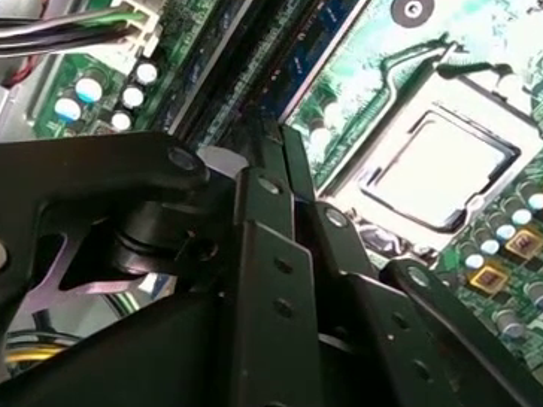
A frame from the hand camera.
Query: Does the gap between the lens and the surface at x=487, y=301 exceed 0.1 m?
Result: yes
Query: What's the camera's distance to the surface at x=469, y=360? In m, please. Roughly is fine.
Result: about 0.11 m
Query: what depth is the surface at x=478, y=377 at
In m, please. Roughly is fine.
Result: about 0.11 m
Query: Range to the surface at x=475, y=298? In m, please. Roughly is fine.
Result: about 0.23 m
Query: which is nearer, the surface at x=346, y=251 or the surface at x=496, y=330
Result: the surface at x=346, y=251
